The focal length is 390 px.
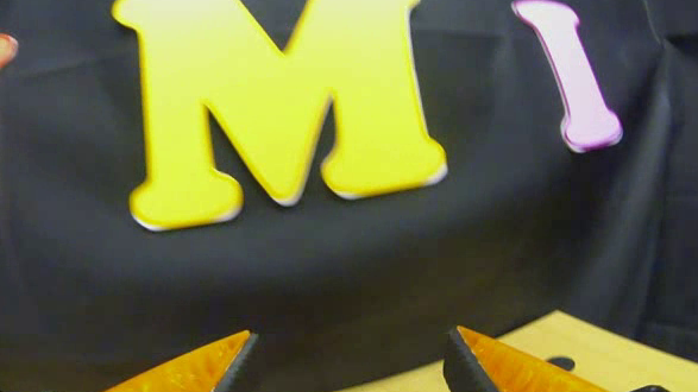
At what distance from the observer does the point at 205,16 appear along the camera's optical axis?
0.340 meters

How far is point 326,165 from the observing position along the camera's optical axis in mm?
393

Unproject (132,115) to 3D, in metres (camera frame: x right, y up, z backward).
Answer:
(-0.221, 0.090, -0.335)

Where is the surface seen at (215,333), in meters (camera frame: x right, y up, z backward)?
(-0.150, -0.176, -0.385)

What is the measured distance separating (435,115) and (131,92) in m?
0.337

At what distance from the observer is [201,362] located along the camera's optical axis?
11.2 centimetres

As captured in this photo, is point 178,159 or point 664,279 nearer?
point 178,159

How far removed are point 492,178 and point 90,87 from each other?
0.482 metres

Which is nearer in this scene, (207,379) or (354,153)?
(207,379)

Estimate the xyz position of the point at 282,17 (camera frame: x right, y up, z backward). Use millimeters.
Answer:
(-74, 220, -367)

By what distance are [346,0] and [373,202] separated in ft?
0.865

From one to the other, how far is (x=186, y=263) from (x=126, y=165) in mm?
128

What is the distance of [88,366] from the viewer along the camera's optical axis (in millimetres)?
341

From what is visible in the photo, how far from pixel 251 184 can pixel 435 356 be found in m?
0.388

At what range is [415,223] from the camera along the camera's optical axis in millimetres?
427

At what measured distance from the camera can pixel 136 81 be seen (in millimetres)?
332

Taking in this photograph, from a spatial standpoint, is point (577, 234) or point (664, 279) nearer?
point (577, 234)

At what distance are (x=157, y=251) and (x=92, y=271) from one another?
3.35 inches

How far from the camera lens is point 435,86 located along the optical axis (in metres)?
0.417

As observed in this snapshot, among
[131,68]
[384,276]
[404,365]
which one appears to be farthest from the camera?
[404,365]

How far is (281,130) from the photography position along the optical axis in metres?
0.377

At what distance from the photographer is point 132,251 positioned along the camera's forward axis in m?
0.345

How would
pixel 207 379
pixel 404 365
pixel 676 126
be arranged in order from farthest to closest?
1. pixel 676 126
2. pixel 404 365
3. pixel 207 379
